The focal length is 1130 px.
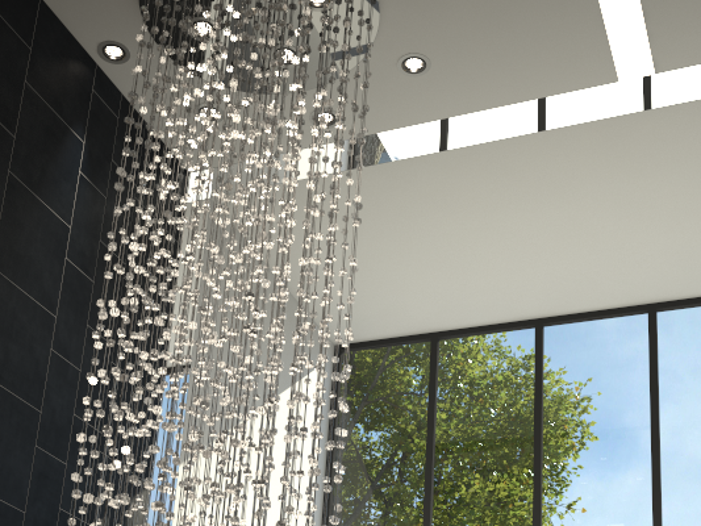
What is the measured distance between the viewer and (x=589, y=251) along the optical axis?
27.7 ft

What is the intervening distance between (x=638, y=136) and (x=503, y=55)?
111 centimetres

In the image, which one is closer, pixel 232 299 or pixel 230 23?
pixel 232 299

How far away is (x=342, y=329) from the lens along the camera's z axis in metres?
9.66

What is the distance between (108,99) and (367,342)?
358 centimetres

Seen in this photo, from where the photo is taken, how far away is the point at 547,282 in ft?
29.0

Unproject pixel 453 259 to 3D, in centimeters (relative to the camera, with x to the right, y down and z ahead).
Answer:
(75, 0, 863)

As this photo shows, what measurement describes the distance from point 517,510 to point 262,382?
2181 mm

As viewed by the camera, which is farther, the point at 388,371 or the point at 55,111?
the point at 388,371

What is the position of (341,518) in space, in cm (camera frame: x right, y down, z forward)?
(-6, 206, 907)

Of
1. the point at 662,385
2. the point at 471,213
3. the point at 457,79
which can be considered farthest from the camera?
the point at 662,385

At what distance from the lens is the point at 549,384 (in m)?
9.00

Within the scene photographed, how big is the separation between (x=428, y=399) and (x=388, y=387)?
1.25 feet

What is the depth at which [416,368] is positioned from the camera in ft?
31.2

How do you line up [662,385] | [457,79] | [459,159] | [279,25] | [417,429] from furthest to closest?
[417,429], [662,385], [459,159], [457,79], [279,25]

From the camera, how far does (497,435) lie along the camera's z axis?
29.3ft

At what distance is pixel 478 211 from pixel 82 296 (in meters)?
2.95

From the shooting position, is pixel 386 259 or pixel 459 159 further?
pixel 386 259

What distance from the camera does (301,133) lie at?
627 cm

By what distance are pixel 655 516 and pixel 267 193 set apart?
4311 millimetres

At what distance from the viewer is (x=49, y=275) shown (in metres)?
6.14

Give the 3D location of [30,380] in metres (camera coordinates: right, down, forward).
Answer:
(-1.65, 0.60, 5.81)

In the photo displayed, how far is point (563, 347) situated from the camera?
359 inches
